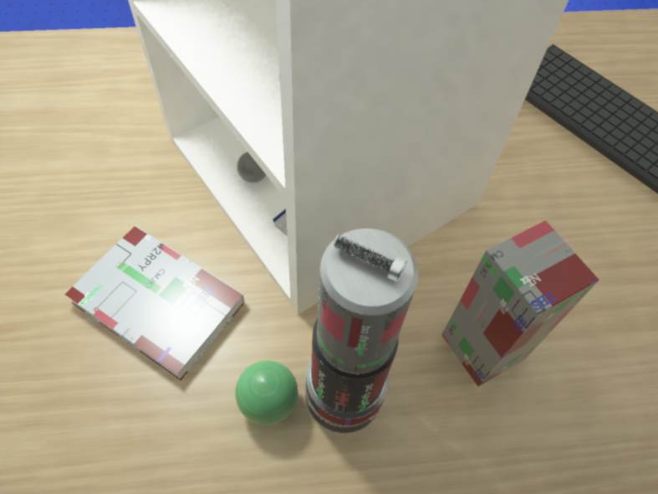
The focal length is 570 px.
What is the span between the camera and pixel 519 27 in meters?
0.498

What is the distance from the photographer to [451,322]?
64.0cm

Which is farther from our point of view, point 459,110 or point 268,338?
point 268,338

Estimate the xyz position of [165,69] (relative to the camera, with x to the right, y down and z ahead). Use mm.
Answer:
(-206, -223, 709)

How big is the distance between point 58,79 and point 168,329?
48.6cm

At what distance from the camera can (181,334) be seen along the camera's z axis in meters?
0.642

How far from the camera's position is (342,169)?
0.496 meters

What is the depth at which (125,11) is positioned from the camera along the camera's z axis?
7.497ft

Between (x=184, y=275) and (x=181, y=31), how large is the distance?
0.903 feet

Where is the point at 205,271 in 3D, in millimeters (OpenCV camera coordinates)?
(-150, 30, 685)

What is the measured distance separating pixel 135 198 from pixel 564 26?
0.782 meters

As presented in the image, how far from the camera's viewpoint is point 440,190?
0.666 meters

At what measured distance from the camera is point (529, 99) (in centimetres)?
88.3

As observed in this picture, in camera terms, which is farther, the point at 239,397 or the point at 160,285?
the point at 160,285

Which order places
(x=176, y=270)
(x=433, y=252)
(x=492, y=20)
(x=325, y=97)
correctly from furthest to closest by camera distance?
1. (x=433, y=252)
2. (x=176, y=270)
3. (x=492, y=20)
4. (x=325, y=97)

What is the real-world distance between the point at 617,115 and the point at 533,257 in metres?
0.480

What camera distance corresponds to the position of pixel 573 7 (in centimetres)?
240.6
